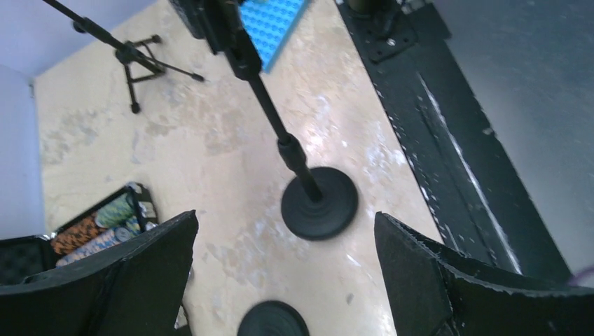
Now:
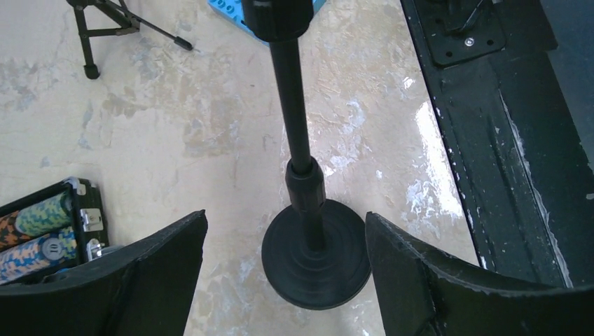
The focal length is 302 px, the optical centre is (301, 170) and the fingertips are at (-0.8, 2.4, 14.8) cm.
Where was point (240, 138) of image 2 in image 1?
[245, 136]
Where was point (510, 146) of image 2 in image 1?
[431, 108]
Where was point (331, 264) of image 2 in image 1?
[328, 209]
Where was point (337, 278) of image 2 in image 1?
[333, 218]
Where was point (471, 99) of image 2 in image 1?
[400, 81]
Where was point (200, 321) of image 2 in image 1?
[232, 271]
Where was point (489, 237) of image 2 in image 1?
[425, 173]
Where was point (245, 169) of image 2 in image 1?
[251, 157]
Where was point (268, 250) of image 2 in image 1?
[284, 207]
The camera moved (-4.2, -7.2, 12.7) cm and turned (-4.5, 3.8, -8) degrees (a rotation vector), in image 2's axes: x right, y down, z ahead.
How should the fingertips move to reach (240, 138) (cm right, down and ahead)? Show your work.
In image 1: (245, 136)
Lens distortion: small
Corrected for the turn = (245, 136) rotated by (4.5, -3.8, 8) degrees = (230, 102)
Disparity in y = 102 - 138 = -36 px
Pixels from centre = 102 - 170 = -68 px
Depth = (focal length * move down - pixels from centre * move ahead) / disparity = (302 * (-7.2) - (-68) * 12.7) / (-36) = (-2174.4 - (-863.6)) / (-36) = -1310.8 / (-36) = 36.4 cm
Right of the camera = (x - centre x) * depth / focal length = (240 - 301) * 36.4 / 302 = -7.4 cm
Down from the camera = (y - centre y) * depth / focal length = (138 - 170) * 36.4 / 302 = -3.9 cm
Offset = (right, down, depth) - fingertips = (-7.4, -3.9, 36.4) - (-0.8, 2.4, 14.8) = (-6.6, -6.3, 21.6) cm
Is that point where the fingertips would close? no
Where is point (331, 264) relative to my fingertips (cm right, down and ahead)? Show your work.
In image 1: (328, 209)
Lens distortion: small
Corrected for the turn = (328, 209) rotated by (4.5, -3.8, 8) degrees = (304, 187)
Disparity in y = 187 - 264 = -77 px
Pixels from centre = 187 - 170 = 17 px
Depth = (focal length * move down - pixels from centre * move ahead) / disparity = (302 * (-7.2) - 17 * 12.7) / (-77) = (-2174.4 - 215.9) / (-77) = -2390.3 / (-77) = 31.0 cm
Right of the camera = (x - centre x) * depth / focal length = (331 - 301) * 31.0 / 302 = 3.1 cm
Down from the camera = (y - centre y) * depth / focal length = (264 - 170) * 31.0 / 302 = 9.6 cm
Offset = (right, down, depth) - fingertips = (3.1, 9.6, 31.0) - (-0.8, 2.4, 14.8) = (3.9, 7.2, 16.2) cm
Is that point where the fingertips would close? no
